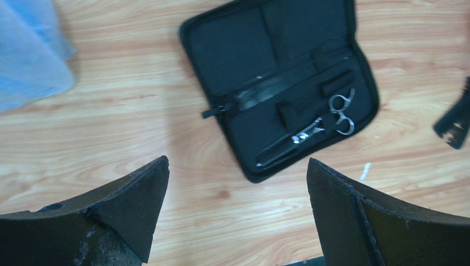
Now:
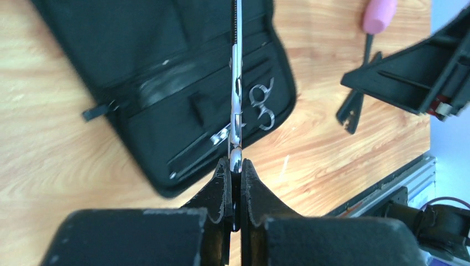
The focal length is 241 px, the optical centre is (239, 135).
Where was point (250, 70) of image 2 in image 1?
[331, 82]
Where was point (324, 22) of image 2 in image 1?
[420, 30]
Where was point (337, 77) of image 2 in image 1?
[436, 86]
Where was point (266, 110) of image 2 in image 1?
[345, 118]
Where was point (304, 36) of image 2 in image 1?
[393, 47]
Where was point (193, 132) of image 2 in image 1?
[278, 132]
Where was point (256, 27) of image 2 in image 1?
[339, 43]
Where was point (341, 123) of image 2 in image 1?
[441, 136]
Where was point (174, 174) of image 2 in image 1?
[259, 164]
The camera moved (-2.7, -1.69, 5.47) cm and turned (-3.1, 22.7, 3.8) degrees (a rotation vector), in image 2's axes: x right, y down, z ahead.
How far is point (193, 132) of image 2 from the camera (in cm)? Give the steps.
In image 1: (278, 132)
Lens distortion: small
Without the rotation = (278, 132) rotated by (3.1, -22.7, -3.8) degrees = (180, 119)
Disparity in x = 180 - 193 = -13 px
Pixels from centre = 180 - 239 = -59 px
Depth = (focal length · move right - pixels from centre · move ahead) / disparity = (241 · (-2.7) - (-59) · 5.47) / (-13) = (-650.7 - (-322.73)) / (-13) = -327.97 / (-13) = 25.2 cm
